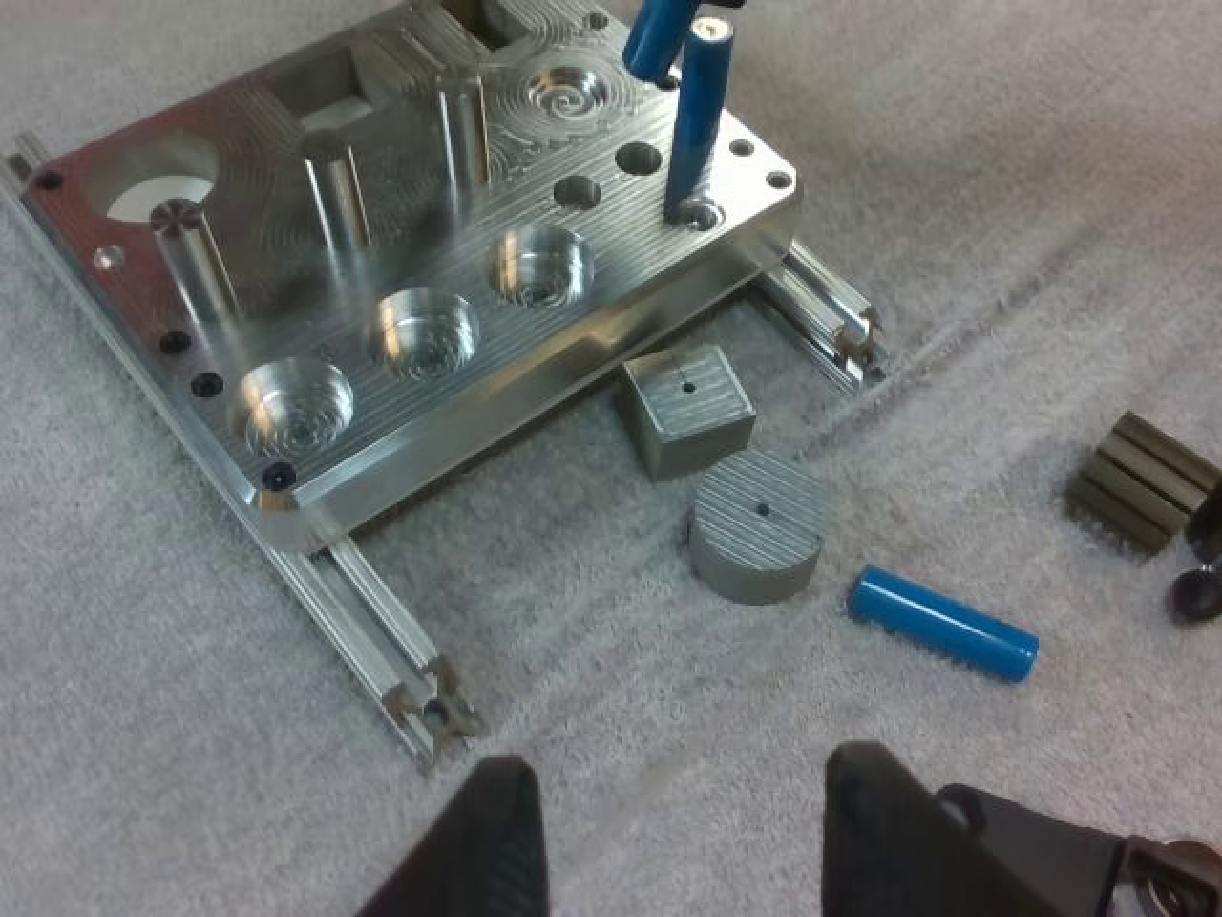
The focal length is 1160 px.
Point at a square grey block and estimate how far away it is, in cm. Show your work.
Position in the image: (686, 405)
Endpoints: (630, 433), (740, 380)
Apparent span = √((740 - 630)² + (433 - 380)²) = 122 px
Real span ≈ 4.5 cm
Depth = focal length × real span / apparent span = 1160 × 4.5 / 122 = 42.8 cm
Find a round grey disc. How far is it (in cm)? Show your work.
Position in the image: (758, 526)
Endpoints: (730, 601), (778, 459)
Apparent span = √((778 - 730)² + (601 - 459)²) = 150 px
Real span ≈ 5.2 cm
Depth = focal length × real span / apparent span = 1160 × 5.2 / 150 = 40.2 cm
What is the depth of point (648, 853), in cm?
36.5
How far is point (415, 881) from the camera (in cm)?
8.6
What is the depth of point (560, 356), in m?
0.400
